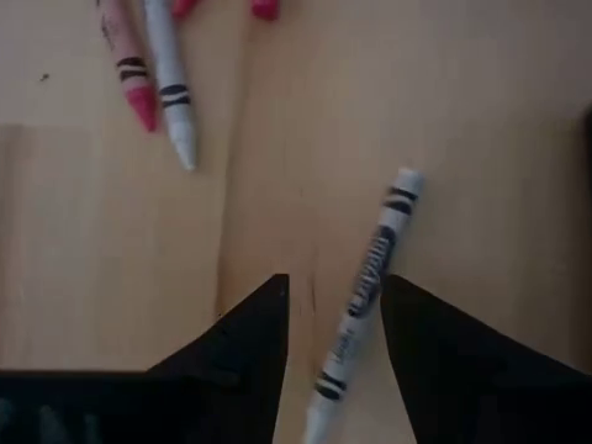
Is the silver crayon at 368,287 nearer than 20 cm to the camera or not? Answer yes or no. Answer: yes
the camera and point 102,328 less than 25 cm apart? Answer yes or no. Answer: yes
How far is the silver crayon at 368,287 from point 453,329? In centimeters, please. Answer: 5.0 cm
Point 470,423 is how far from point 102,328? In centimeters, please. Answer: 11.5 cm
